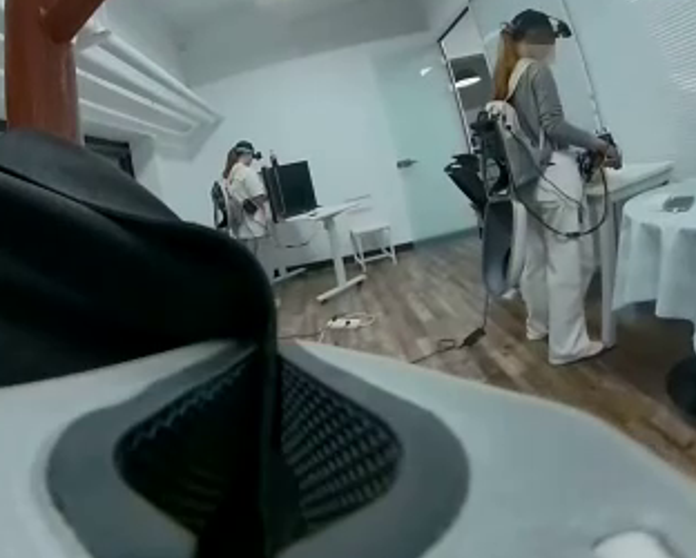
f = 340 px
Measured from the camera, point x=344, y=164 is 3.864 metres away.
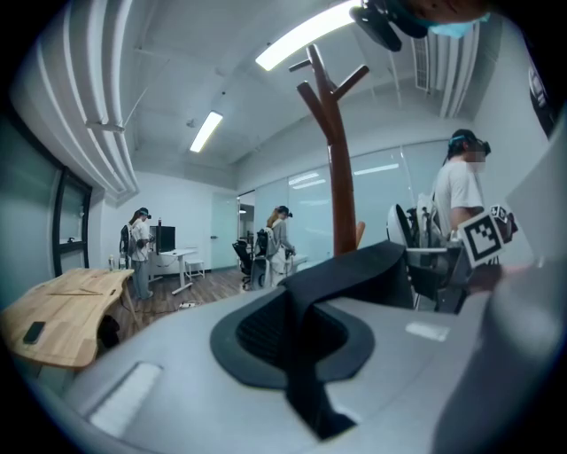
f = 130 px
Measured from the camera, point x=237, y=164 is 4.390 metres away.
